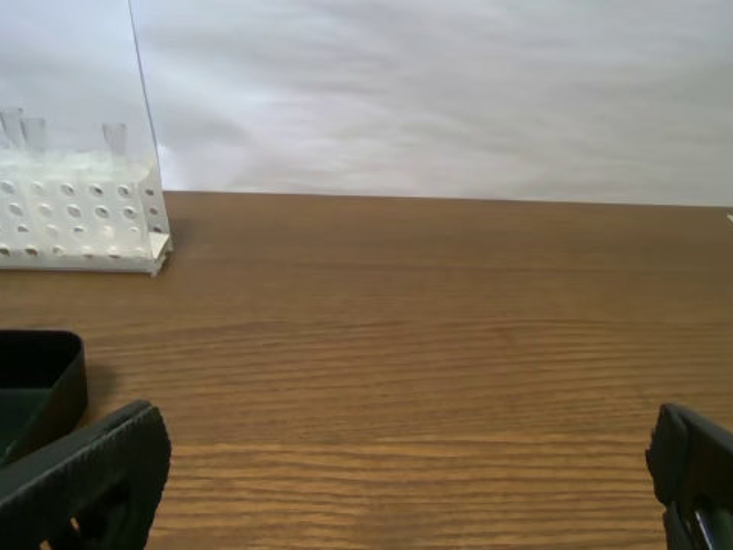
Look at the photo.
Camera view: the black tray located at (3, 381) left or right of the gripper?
That's left.
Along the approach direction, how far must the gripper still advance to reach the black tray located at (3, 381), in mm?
140 mm ahead.
